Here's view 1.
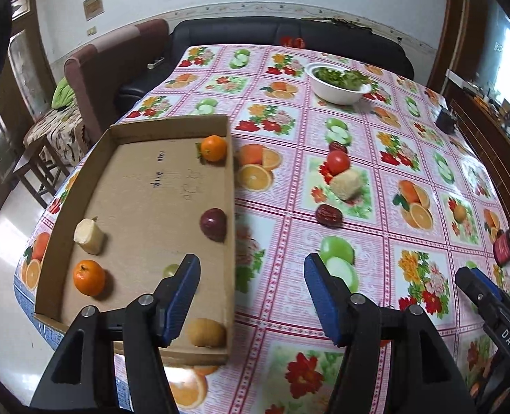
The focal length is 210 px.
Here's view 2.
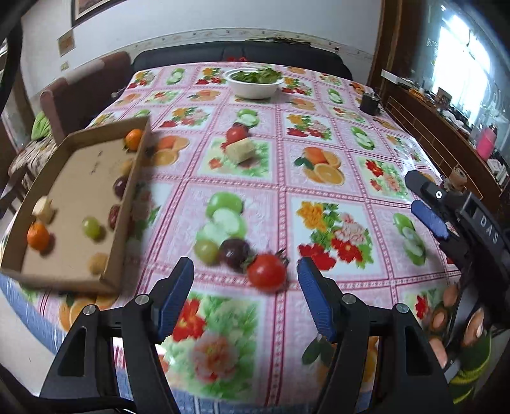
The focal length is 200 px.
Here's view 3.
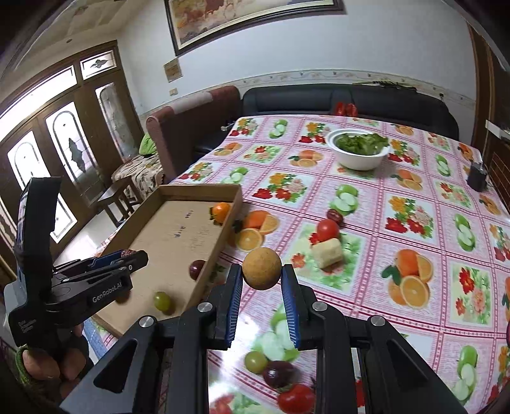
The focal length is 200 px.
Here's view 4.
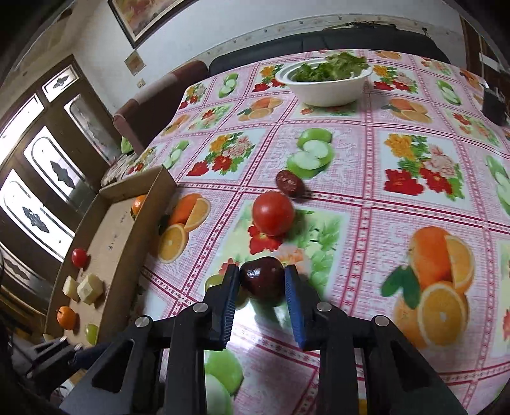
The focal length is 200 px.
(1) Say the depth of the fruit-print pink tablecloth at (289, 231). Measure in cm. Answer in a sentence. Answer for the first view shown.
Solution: The fruit-print pink tablecloth at (289, 231) appears at a camera distance of 22.2cm.
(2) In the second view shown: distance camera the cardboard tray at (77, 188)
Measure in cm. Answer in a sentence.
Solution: The depth of the cardboard tray at (77, 188) is 21.6cm.
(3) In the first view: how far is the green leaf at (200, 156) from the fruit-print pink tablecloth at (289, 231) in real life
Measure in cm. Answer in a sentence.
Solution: The green leaf at (200, 156) lies at a distance from the fruit-print pink tablecloth at (289, 231) of about 14.7cm.
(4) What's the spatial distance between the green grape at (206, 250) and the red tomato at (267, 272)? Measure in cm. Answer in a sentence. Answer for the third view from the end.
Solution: Measured point to point, the green grape at (206, 250) and the red tomato at (267, 272) are 5.5cm apart.
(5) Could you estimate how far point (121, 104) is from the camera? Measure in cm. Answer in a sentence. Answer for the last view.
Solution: Point (121, 104) sits 207.1cm from the camera.
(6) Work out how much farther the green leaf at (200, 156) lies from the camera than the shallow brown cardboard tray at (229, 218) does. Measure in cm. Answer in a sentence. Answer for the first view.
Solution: Along the depth axis, the green leaf at (200, 156) lies beyond the shallow brown cardboard tray at (229, 218) by 6.9cm.
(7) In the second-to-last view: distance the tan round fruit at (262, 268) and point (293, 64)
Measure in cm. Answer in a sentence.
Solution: The real-world distance between the tan round fruit at (262, 268) and point (293, 64) is approximately 187.1cm.
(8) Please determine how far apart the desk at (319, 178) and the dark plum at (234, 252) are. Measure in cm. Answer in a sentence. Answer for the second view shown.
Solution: The distance from the desk at (319, 178) to the dark plum at (234, 252) is 16.6cm.
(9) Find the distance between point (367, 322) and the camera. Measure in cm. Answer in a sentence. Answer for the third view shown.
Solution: The range from the camera to point (367, 322) is 6.3cm.
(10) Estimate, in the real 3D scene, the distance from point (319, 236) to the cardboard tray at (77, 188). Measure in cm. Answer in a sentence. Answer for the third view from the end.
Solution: Between point (319, 236) and the cardboard tray at (77, 188), the distance is 33.9cm.
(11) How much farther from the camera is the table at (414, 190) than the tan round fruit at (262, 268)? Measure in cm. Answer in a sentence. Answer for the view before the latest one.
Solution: Along the optical axis, the table at (414, 190) is offset behind the tan round fruit at (262, 268) by 18.2cm.
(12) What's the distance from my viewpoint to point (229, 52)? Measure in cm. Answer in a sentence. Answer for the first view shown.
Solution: The distance from the camera to point (229, 52) is 46.4cm.
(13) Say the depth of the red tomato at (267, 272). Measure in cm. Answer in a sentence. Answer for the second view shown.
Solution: The camera is separated from the red tomato at (267, 272) by 14.3cm.
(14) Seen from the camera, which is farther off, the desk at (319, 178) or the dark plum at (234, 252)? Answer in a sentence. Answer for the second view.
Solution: Given the desk at (319, 178) and the dark plum at (234, 252), the farther one from the lens is the desk.
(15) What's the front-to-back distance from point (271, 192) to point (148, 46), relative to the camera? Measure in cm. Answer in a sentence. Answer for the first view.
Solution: The camera's distance to point (148, 46) is greater than its distance to point (271, 192) by 85.7cm.
